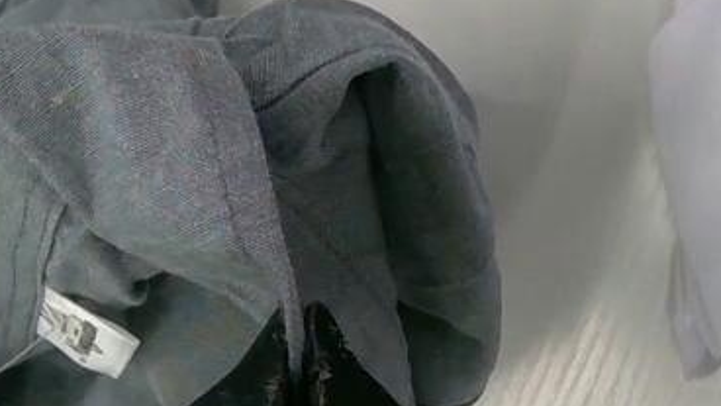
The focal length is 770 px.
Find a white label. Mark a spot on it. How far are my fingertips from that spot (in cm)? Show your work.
Where the fingertips would meet: at (299, 316), depth ≈ 14.9 cm
White label: at (98, 344), depth ≈ 16.1 cm
Ahead = object depth - fingertip depth = 16.1 - 14.9 = 1.2 cm
Right of the fingertips ≈ -4.2 cm
Down from the fingertips ≈ 0.7 cm
Total distance = sqrt(ahead^2 + right^2 + down^2) = sqrt(1.2^2 + (-4.2)^2 + 0.7^2) = 4.4 cm
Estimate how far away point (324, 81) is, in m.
0.145
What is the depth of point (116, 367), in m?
0.165
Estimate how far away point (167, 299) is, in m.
0.158
